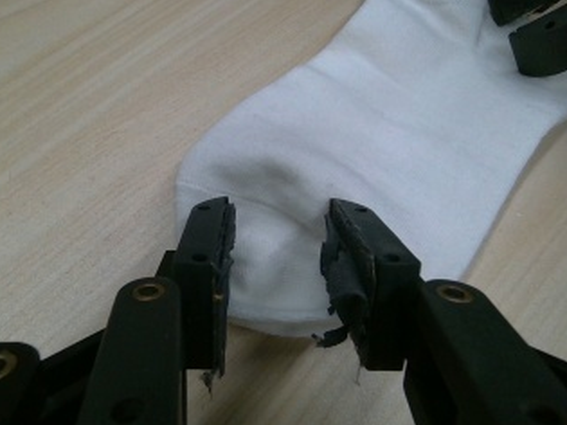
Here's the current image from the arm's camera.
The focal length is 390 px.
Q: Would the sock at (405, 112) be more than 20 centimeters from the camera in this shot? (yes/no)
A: No
